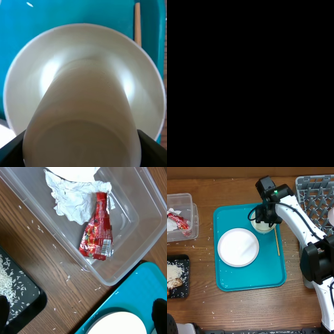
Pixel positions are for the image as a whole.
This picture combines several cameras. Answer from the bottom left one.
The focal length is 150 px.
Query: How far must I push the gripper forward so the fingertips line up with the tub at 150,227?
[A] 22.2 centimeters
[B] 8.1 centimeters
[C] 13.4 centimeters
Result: A
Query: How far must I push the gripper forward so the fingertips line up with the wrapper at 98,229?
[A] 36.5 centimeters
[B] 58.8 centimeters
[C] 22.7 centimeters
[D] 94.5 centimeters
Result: C
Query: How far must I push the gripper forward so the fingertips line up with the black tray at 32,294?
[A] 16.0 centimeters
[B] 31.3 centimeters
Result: A
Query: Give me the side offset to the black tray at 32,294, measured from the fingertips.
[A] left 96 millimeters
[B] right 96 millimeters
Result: A
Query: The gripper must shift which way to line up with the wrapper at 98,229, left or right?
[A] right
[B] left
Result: A
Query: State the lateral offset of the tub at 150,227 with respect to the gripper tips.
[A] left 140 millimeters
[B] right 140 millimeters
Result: B
